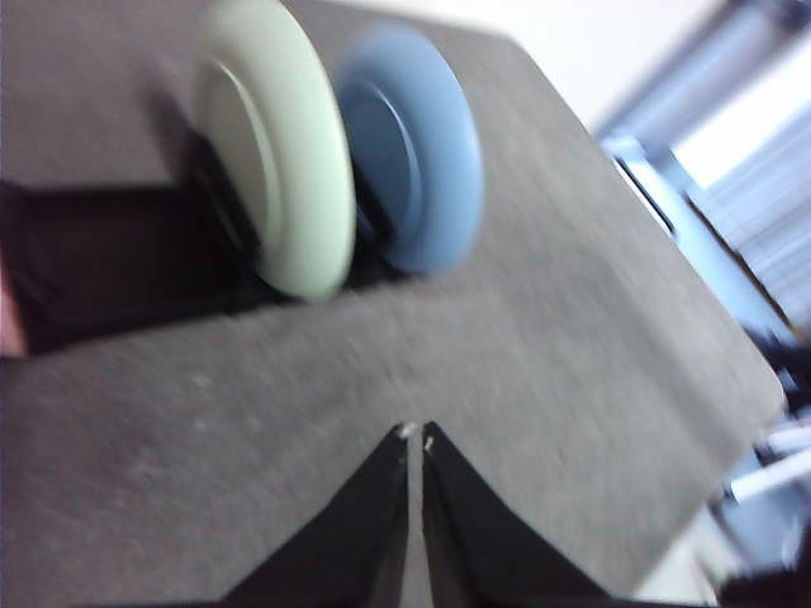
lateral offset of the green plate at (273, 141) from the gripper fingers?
left: 7.6 centimetres
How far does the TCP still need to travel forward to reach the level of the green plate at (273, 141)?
approximately 21.2 centimetres
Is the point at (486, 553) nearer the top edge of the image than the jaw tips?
no
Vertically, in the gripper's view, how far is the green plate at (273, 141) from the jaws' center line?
up: 4.5 centimetres
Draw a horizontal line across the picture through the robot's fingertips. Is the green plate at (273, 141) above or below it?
above
